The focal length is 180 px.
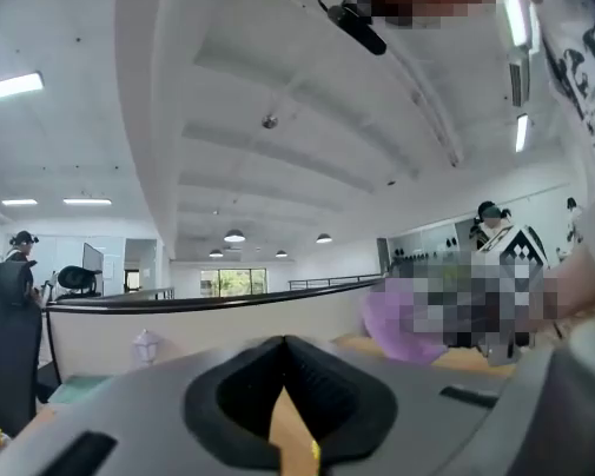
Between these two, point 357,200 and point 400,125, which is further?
point 357,200

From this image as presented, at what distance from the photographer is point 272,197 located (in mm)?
4805

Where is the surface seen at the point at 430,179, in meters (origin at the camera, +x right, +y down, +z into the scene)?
(3.790, -1.683, 4.376)

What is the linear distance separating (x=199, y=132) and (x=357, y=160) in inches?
134.03

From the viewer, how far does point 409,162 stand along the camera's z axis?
13.527 ft

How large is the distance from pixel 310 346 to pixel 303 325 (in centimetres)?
70.4

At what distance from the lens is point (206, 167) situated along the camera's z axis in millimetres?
3431

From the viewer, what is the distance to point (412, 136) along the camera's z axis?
3164 millimetres

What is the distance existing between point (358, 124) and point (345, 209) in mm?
3595

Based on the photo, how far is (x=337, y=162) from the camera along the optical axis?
13.112 ft

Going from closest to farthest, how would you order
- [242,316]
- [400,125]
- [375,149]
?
[242,316] → [400,125] → [375,149]

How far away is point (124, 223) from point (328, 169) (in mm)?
5289

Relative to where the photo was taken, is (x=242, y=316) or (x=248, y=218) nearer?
(x=242, y=316)

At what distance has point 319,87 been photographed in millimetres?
2201

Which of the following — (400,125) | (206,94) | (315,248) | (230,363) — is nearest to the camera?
(230,363)

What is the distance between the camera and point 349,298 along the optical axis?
3.054ft

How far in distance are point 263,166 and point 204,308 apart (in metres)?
3.774

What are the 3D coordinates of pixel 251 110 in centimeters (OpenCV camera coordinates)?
(-68.4, -203.5, 242.5)

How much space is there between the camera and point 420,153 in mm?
3725

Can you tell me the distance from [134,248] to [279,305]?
4901mm

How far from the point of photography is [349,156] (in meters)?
3.825

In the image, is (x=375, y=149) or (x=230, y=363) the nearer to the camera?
(x=230, y=363)

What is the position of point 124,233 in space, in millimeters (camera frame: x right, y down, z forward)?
(-4292, -169, 3267)
